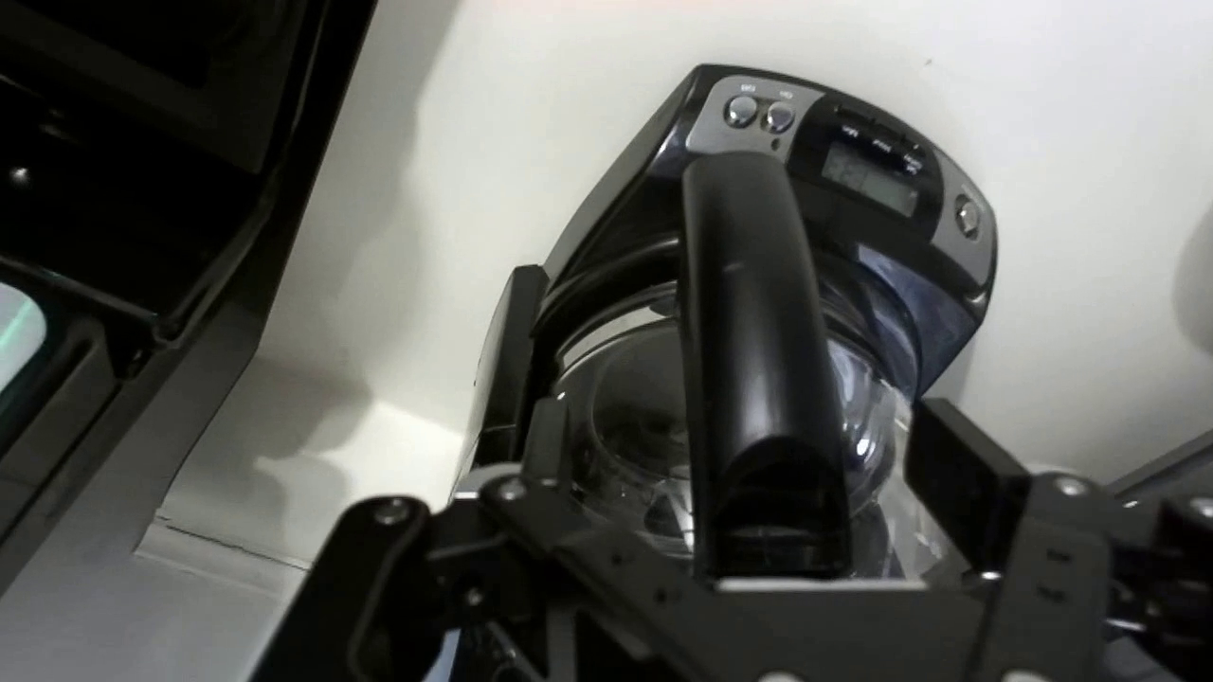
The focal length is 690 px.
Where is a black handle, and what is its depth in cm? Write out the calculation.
Location: (764, 420)
Opposite edges: (685, 371), (829, 361)
Size in pixels = sqrt((829 - 685)**2 + (371 - 361)**2) = 144 px
Real size ~ 3.2 cm
Distance = focal length * real size / size in pixels = 690 * 3.2 / 144 = 15.3 cm
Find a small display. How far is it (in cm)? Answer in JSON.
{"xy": [853, 171], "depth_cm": 24.2}
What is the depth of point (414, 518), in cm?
10.8
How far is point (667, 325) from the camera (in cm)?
23.7
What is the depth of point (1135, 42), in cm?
24.3
